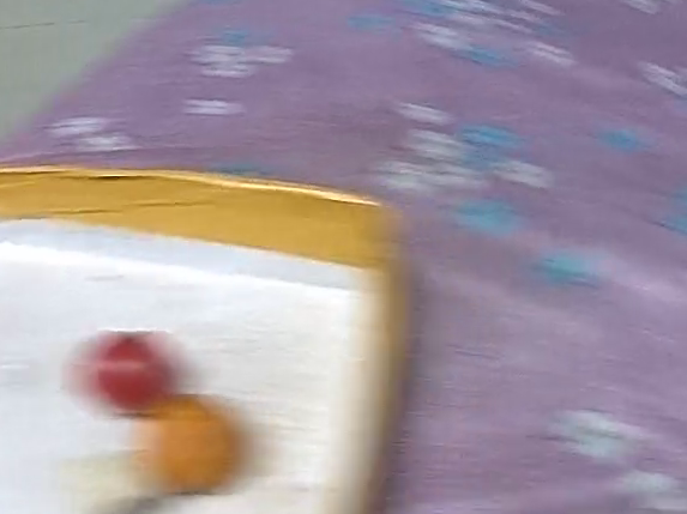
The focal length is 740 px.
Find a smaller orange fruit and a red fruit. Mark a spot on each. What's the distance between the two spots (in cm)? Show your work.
Smaller orange fruit: at (187, 439), depth ≈ 21.4 cm
Red fruit: at (127, 368), depth ≈ 23.2 cm
Offset in the image plane ≈ 3.4 cm
Depth offset = 23.2 - 21.4 = 1.8 cm
Distance = √(offset in the image plane² + depth offset²) = √(3.4² + 1.8²) = 3.8 cm
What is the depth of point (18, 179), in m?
0.288
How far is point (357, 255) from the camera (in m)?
0.285
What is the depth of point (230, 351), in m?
0.270
